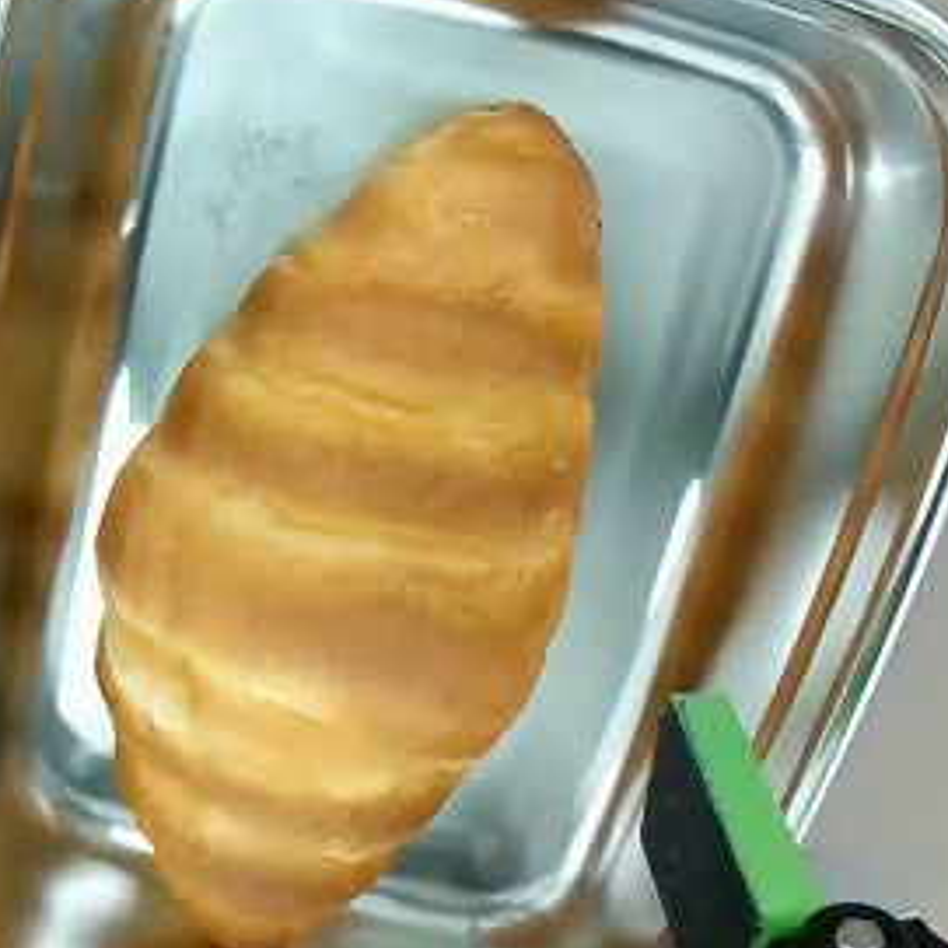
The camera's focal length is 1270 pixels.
Q1. What would you say the width of the bread is? In mm, please.
A1. 66

Q2. In three-dimensional space, how far apart are the steel airtight container near column 820, row 288 and the bread near column 358, row 512? In mm, please.
A2. 76

